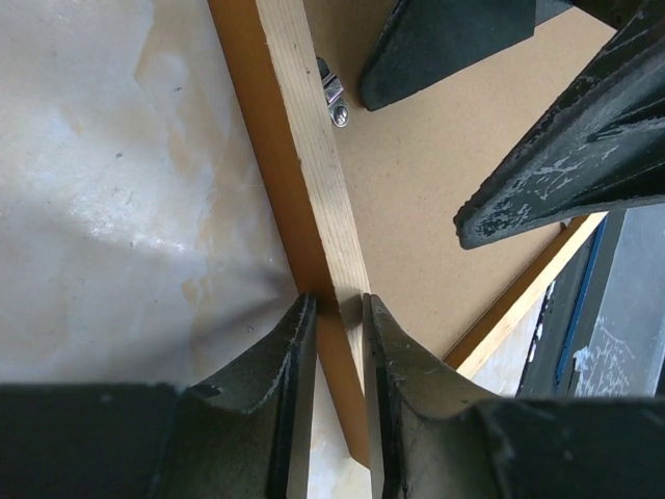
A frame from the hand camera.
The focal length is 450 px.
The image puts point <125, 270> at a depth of 0.11 m.
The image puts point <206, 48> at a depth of 0.12 m.
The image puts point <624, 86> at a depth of 0.08 m.
